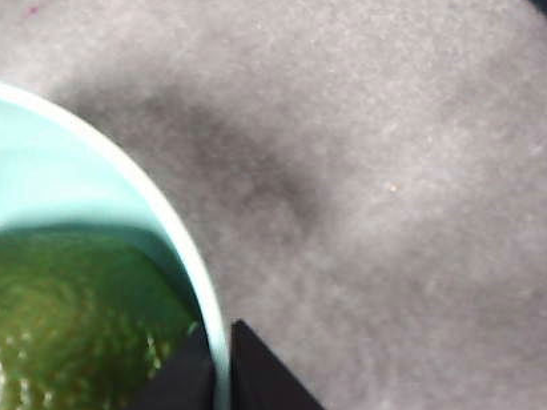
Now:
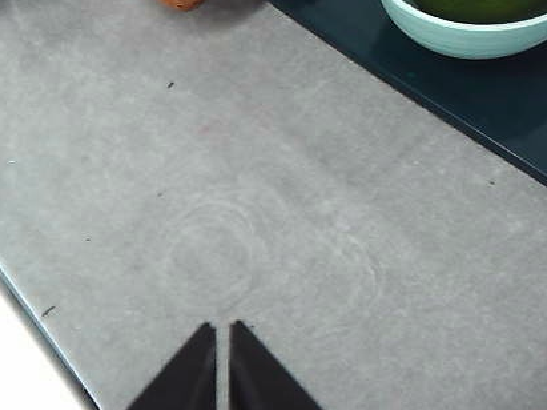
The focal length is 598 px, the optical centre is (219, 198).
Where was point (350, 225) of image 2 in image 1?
[332, 260]
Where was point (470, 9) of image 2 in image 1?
out of view
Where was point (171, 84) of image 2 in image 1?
out of view
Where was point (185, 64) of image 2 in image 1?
out of view
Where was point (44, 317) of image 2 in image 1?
out of view
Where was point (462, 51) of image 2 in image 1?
out of view
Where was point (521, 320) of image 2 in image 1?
out of view
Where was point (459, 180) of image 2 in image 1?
out of view
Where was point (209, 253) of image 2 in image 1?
hidden
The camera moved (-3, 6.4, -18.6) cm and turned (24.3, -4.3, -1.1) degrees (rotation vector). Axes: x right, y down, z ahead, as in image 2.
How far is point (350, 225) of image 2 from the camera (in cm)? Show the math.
In image 1: (332, 260)
Lens distortion: small
Corrected for the turn = (332, 260) rotated by (-24.3, 4.3, 1.1) degrees = (397, 554)
Parallax in y = 554 − 225 = 329 px
Pixels from centre = 554 − 198 = 356 px
Depth = (focal length × move down − pixels from centre × move ahead) ÷ parallax = (598 × 6.4 − 356 × (-18.6)) ÷ 329 = (3827.2 − (-6621.6)) ÷ 329 = 10448.8 ÷ 329 = 31.8 cm
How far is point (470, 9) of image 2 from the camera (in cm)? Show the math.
In image 1: out of view, so can't triangulate
Depth ≈ 31.1 cm
